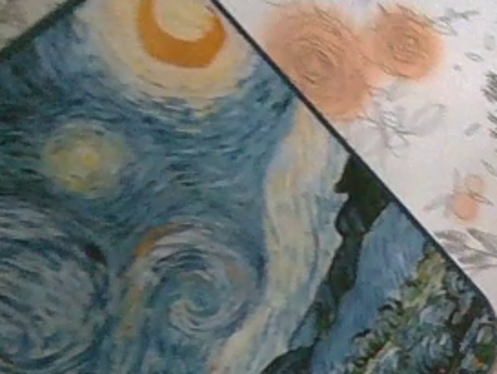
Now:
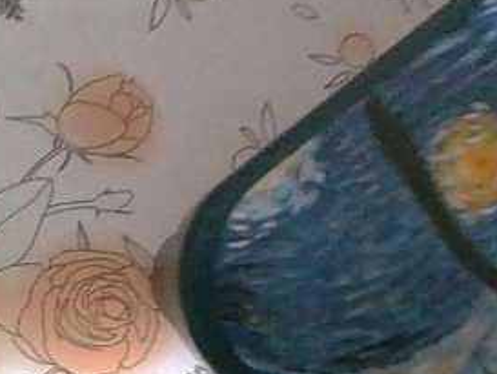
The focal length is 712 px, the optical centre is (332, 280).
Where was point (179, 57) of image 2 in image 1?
out of view
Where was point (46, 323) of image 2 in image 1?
out of view
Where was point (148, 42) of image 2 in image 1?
out of view
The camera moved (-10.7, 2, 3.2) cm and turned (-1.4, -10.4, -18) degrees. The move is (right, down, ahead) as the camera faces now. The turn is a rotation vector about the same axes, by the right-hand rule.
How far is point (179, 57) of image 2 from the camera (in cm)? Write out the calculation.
Same point in image 1: out of view, so can't triangulate
Depth by eye ≈ 15.1 cm
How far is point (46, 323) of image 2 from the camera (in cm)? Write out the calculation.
Same point in image 1: out of view, so can't triangulate
Depth by eye ≈ 14.2 cm
